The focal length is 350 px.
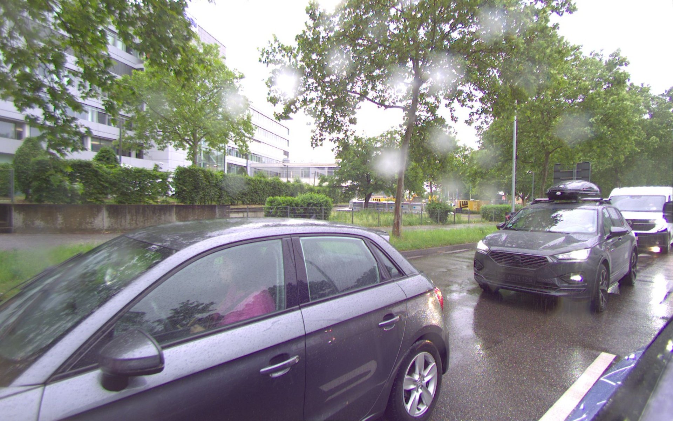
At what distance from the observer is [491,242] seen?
580 cm

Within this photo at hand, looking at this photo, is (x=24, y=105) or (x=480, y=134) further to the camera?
(x=480, y=134)

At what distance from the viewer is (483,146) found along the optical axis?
25062 mm

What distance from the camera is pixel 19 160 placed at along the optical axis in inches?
551

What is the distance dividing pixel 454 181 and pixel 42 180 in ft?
161

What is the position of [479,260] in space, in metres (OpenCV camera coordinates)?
(2.51, 0.88, 5.93)

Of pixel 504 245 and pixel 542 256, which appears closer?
pixel 542 256

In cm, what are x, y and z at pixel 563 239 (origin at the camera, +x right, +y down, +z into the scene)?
(355, 48, 535)

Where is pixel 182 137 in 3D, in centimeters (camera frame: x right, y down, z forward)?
(-1316, -583, 3059)

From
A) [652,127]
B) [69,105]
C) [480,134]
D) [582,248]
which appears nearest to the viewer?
[582,248]

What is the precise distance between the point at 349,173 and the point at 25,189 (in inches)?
924

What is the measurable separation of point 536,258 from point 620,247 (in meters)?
1.81

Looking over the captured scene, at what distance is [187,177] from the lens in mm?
17455

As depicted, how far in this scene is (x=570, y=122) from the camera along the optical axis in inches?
944

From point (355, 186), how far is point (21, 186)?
24.2m

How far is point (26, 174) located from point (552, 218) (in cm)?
1837

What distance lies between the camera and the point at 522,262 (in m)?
5.31

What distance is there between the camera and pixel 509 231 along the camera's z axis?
6234 millimetres

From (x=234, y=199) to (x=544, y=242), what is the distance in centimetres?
1896

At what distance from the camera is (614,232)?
18.9 feet

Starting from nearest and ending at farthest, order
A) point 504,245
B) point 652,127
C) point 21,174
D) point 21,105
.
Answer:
point 504,245, point 21,105, point 21,174, point 652,127

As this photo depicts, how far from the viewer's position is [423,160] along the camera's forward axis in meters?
15.8
